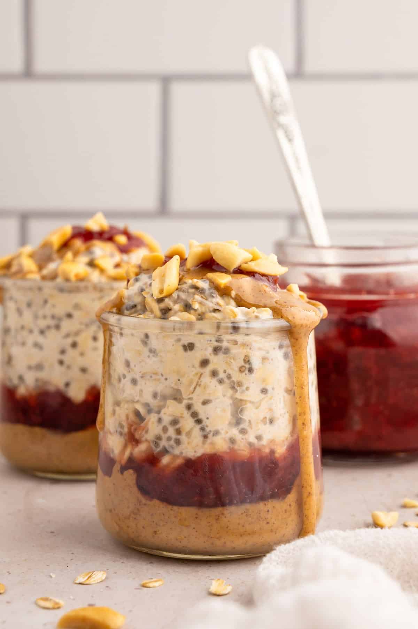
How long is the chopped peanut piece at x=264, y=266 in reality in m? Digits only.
0.015
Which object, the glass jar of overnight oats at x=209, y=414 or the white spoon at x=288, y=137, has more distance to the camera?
white spoon
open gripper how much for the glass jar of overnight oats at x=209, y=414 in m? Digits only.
0.068
